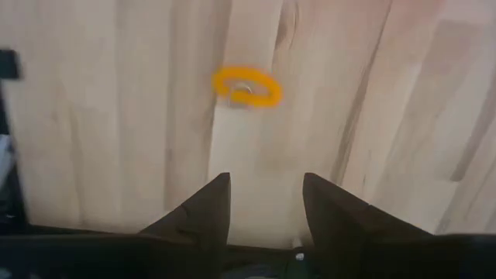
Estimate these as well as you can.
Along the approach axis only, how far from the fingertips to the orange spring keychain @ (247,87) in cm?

Roughly 14.2 cm

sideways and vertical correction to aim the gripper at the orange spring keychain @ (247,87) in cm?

Left by 0.9 cm, then up by 1.9 cm

